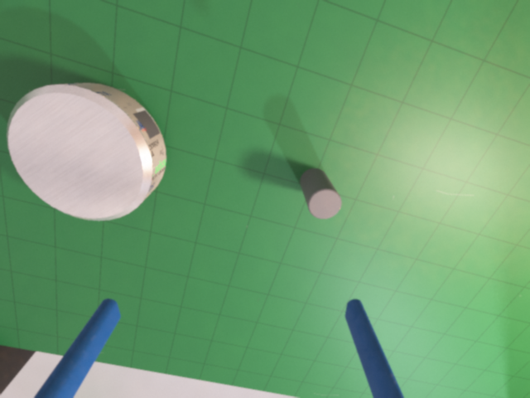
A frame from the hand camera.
How much distance separates the camera from the cylinder at pixel <320, 194>?
Answer: 16.5 cm
Operator question: is the cylinder at pixel <320, 194> to the gripper's left in this view? Answer yes or no.
Answer: no
Robot, how far are your fingertips from the can at pixel <86, 149>?
Answer: 12.6 cm
How does the arm need to move the fingertips, in the gripper frame, to reach point <407, 178>?
Answer: right by 12.4 cm, up by 2.4 cm, forward by 10.3 cm
